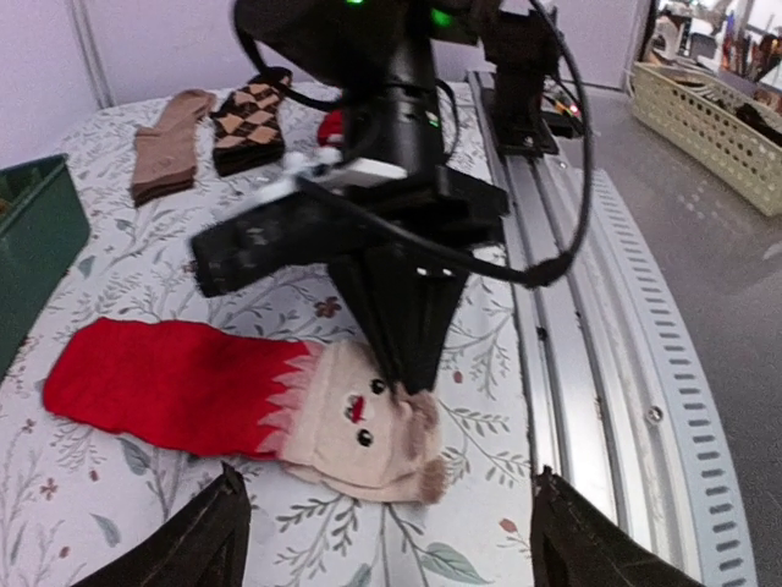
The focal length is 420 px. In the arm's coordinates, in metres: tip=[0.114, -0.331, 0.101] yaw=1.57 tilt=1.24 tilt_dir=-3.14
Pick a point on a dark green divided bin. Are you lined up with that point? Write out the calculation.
Dark green divided bin: at (44, 229)
Going straight down, the gripper lands at: (391, 555)
Gap right in the picture: about -0.287 m
Gap up in the picture: about 0.190 m
Picture right, in the arm's axes = (cos(yaw), sin(yaw)) = (cos(1.57), sin(1.57)) = (0.001, 1.000)
Picture up, in the arm's axes = (-sin(yaw), cos(yaw)) = (-1.000, 0.001)
Move = gap right * picture right + gap up * picture up = -0.287 * (0.001, 1.000) + 0.190 * (-1.000, 0.001) = (-0.190, -0.287) m
New position = tip + move = (0.114, -0.331) + (-0.190, -0.287) = (-0.076, -0.618) m
Length of the move = sqrt((-0.190)^2 + (-0.287)^2) = 0.344 m
Lined up (within 0.02 m)? 0.344 >= 0.02, so no
